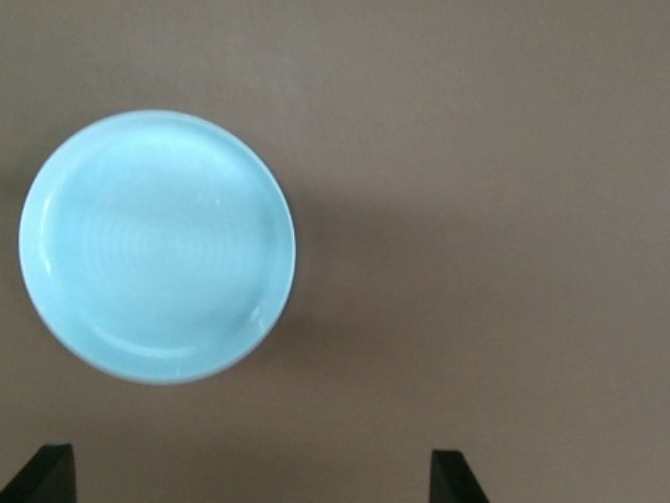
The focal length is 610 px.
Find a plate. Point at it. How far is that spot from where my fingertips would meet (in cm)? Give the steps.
Where the fingertips would meet: pixel (258, 464), depth ≈ 16.4 cm
Plate: pixel (157, 229), depth ≈ 42.0 cm
Ahead = object depth − fingertip depth = 42.0 − 16.4 = 25.6 cm
Right of the fingertips ≈ -8.7 cm
Down from the fingertips ≈ -7.0 cm
Distance = √(ahead² + right² + down²) = √(25.6² + (-8.7)² + (-7.0)²) = 27.9 cm
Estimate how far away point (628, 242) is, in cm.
43.9
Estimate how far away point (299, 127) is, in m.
0.415
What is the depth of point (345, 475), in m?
0.463
